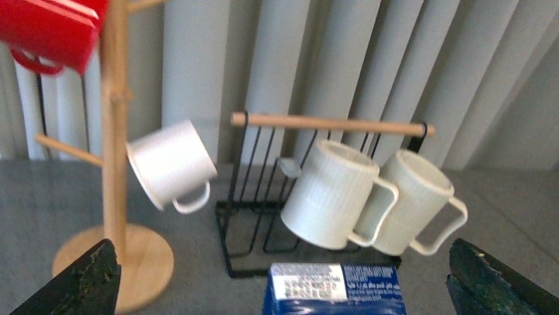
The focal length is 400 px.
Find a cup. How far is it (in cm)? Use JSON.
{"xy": [171, 162], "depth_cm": 36.8}
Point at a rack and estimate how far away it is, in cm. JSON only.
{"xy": [257, 240], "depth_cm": 51.8}
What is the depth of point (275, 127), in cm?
43.2
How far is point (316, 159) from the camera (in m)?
0.418
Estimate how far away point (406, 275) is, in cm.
50.9
